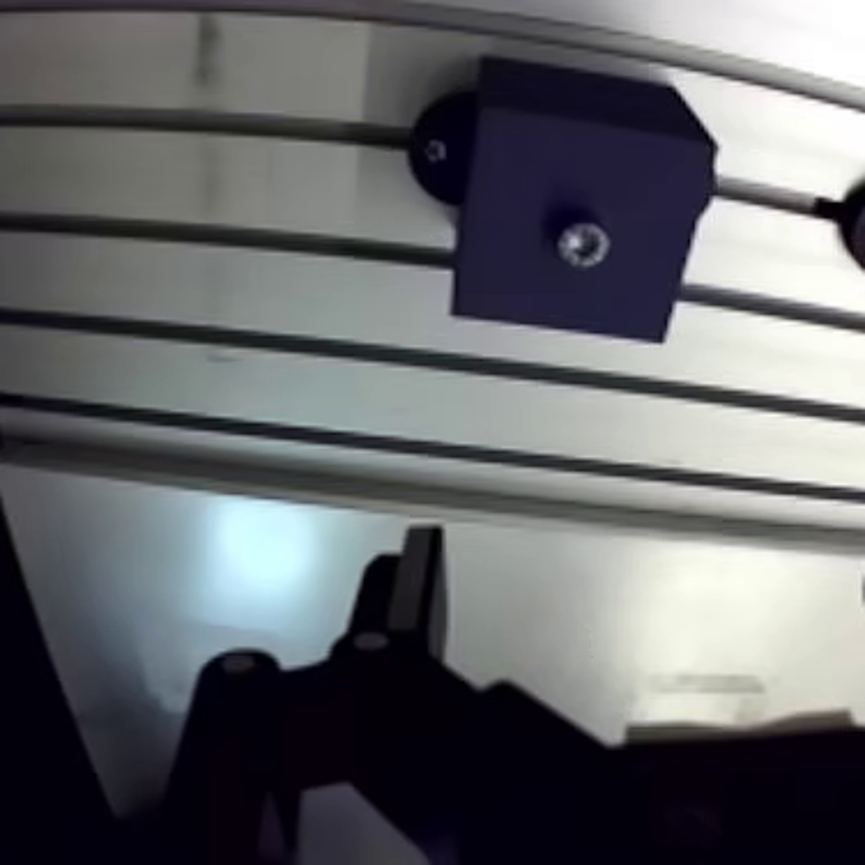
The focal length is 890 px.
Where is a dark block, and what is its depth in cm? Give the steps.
Pixel: (594, 148)
Edges: (469, 186), (696, 218)
Apparent size = sqrt((696 - 469)^2 + (218 - 186)^2) = 229 px
True size: about 7.3 cm
Depth = focal length * true size / apparent size = 890 * 7.3 / 229 = 28.4 cm
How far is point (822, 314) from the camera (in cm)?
38.0
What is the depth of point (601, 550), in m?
0.45
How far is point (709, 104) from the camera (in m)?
0.32
